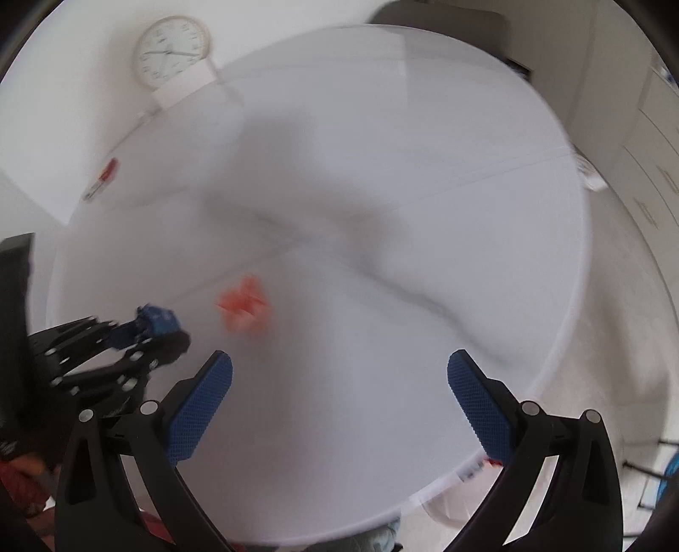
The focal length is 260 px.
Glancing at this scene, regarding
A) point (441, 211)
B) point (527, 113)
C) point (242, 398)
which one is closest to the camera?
point (242, 398)

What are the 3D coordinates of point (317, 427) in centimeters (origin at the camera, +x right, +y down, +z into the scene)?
(-1.6, 10.0, 15.5)

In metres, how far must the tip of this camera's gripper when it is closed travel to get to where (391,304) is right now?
0.064

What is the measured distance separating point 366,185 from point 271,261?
0.355 feet

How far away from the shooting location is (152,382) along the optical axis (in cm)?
19.1

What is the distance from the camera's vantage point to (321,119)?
0.285 m

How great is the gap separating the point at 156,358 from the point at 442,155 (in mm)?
297

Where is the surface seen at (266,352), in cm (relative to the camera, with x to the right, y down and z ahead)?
(-5.5, 5.4, 18.3)

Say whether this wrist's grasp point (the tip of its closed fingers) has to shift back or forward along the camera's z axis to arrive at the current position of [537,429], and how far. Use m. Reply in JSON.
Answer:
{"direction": "back", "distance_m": 0.078}

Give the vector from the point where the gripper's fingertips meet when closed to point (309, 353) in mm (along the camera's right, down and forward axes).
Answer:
(-24, 15, 48)

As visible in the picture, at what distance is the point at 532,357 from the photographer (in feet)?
0.467

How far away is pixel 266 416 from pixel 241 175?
255 mm

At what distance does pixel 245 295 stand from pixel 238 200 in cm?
12.1

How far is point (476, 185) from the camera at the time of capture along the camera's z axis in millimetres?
204

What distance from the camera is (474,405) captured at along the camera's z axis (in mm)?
80

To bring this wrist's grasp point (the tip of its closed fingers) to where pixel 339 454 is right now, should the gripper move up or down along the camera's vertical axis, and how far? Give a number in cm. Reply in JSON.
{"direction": "down", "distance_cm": 7.9}

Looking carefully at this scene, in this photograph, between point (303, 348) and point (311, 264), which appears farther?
point (311, 264)

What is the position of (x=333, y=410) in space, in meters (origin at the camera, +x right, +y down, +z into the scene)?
(-0.005, 0.087, 0.158)

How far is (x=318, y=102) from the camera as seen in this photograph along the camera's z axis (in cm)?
30.6

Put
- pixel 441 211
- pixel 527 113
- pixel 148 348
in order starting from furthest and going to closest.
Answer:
1. pixel 527 113
2. pixel 441 211
3. pixel 148 348

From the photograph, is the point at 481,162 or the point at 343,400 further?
the point at 481,162

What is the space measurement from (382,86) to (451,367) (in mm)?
370

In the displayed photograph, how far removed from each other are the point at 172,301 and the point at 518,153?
1.301 ft

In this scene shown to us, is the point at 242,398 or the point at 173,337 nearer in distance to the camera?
the point at 173,337

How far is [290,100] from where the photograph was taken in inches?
12.81

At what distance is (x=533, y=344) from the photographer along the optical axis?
145 millimetres

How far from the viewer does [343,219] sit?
0.709ft
